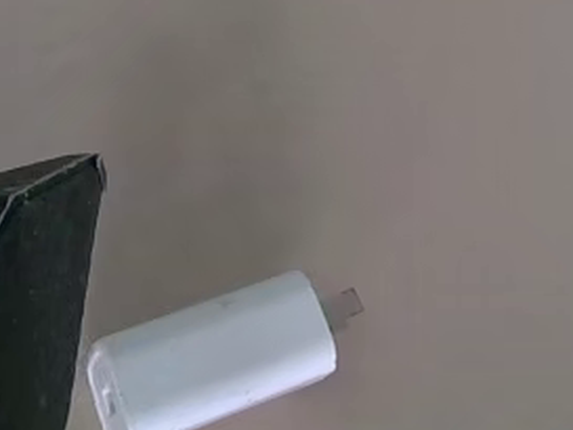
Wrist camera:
[request] Which is closer to where the photo was taken from, the spot at pixel 51,221 or the spot at pixel 122,368?
[reply] spot at pixel 51,221
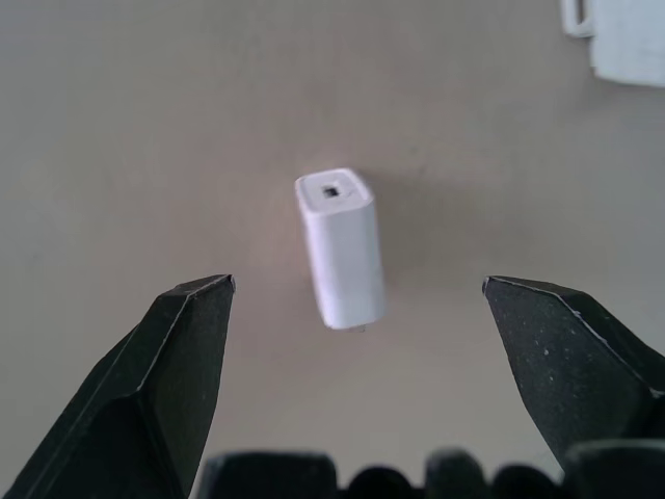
[request] Which is closer to where the photo was taken from, the spot at pixel 529,283 or the spot at pixel 200,88?
[reply] spot at pixel 529,283
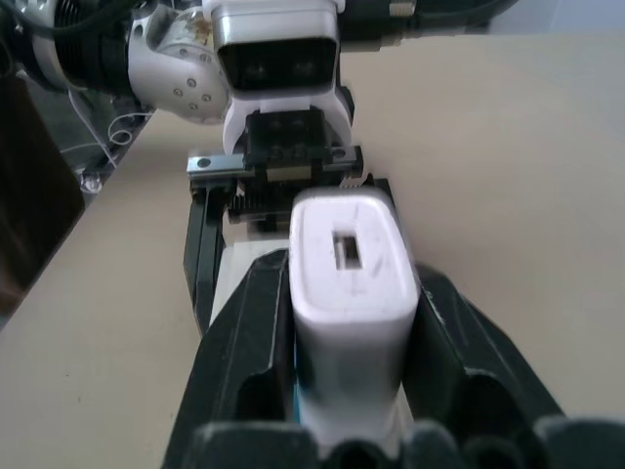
[request] Which is closer to where the photo was taken from, the spot at pixel 64,277 or the spot at pixel 400,256?
[reply] spot at pixel 400,256
